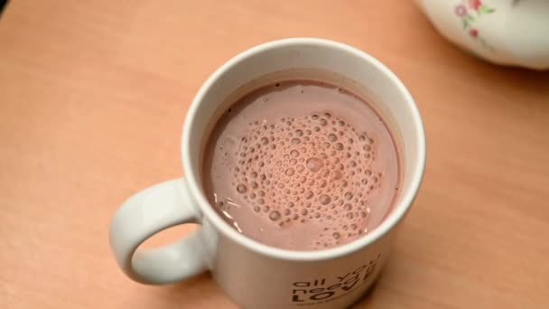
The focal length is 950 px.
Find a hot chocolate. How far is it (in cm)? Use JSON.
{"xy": [301, 165], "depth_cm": 36.0}
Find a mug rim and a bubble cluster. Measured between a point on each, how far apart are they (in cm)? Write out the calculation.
Mug rim: pixel (297, 254), depth ≈ 31.3 cm
Bubble cluster: pixel (309, 175), depth ≈ 35.9 cm
Difference across the image ≈ 2.5 cm
Depth difference = 35.9 - 31.3 = 4.6 cm
Distance = sqrt(difference across the image^2 + depth difference^2) = sqrt(2.5^2 + 4.6^2) = 5.2 cm
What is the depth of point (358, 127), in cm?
37.2
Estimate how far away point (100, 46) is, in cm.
43.6
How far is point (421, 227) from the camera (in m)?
0.39
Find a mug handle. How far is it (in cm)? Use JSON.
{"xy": [149, 224], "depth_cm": 32.4}
